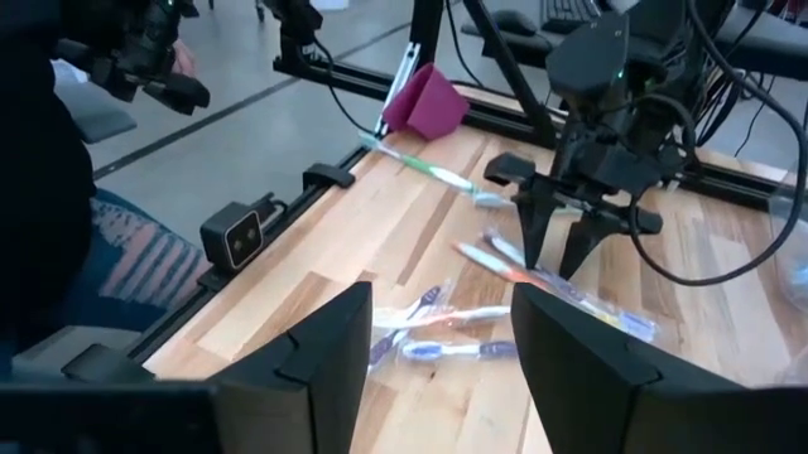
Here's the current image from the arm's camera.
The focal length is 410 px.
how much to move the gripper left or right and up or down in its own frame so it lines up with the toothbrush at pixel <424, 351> right 0.6 cm and down 15.5 cm
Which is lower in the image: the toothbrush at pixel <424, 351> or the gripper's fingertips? the toothbrush at pixel <424, 351>
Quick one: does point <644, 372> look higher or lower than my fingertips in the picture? lower
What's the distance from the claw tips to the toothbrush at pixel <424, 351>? approximately 23.8 cm
